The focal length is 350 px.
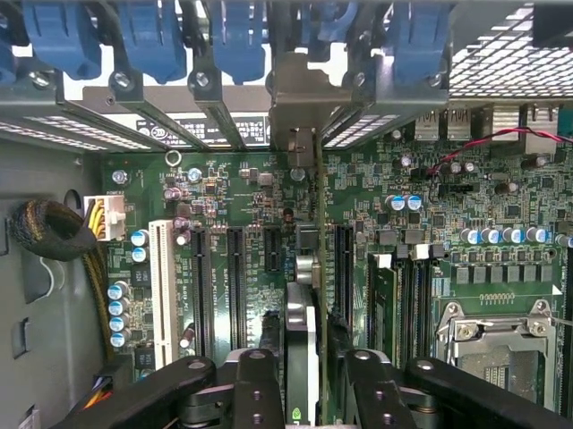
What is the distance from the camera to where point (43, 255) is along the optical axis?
0.140 m

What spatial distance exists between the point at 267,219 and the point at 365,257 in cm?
6.2

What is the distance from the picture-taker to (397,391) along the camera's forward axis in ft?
0.279

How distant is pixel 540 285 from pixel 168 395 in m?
0.224

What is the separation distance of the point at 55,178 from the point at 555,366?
0.994 ft

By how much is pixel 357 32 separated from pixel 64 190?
0.514 ft

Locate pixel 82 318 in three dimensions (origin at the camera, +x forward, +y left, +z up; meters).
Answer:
(0.186, 0.108, -0.053)

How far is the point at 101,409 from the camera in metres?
0.079

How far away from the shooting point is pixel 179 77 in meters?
0.086

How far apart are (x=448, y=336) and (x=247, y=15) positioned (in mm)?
187

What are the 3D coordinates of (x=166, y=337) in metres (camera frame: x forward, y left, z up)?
(0.193, 0.065, -0.066)

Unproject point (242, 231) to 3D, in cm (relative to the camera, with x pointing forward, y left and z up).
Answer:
(20.2, 2.5, -0.8)

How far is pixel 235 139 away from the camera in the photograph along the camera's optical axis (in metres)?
0.166

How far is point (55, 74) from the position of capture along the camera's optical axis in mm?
88

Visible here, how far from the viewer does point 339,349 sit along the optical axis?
118mm

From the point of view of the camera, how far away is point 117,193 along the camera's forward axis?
0.197m

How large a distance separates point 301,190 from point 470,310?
12.6cm

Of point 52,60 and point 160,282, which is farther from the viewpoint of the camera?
point 160,282

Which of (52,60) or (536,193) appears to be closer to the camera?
(52,60)

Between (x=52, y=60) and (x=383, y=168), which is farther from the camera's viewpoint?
(x=383, y=168)

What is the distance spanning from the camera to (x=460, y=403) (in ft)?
0.285
